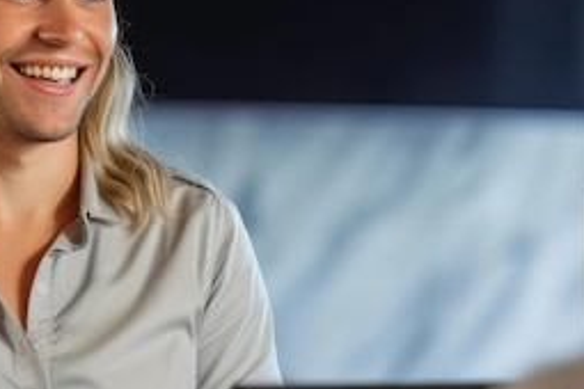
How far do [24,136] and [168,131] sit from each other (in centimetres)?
230

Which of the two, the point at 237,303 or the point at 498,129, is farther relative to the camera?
the point at 498,129

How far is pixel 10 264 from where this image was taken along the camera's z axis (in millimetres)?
2477

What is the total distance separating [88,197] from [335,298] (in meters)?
2.53

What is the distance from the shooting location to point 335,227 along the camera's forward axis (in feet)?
16.6

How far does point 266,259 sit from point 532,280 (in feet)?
2.44

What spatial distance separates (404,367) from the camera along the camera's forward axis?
5119 mm

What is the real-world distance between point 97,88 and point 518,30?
8.78ft

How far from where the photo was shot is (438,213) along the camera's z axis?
204 inches

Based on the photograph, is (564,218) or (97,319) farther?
(564,218)

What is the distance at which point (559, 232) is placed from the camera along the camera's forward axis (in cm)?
528

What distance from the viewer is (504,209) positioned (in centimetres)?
524

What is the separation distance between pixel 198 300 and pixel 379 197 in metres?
2.62

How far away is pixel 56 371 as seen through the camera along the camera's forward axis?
2.41m

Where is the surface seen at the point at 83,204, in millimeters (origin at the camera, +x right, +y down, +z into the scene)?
(-269, 13, 2541)

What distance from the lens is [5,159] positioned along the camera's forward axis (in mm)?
2551

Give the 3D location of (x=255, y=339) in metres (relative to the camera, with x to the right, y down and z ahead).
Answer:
(-0.05, 0.19, 2.57)

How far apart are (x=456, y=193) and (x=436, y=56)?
39 cm

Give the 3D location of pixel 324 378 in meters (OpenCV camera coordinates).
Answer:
(0.08, 0.47, 5.01)

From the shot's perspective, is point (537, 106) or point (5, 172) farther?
point (537, 106)

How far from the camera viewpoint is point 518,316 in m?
5.24
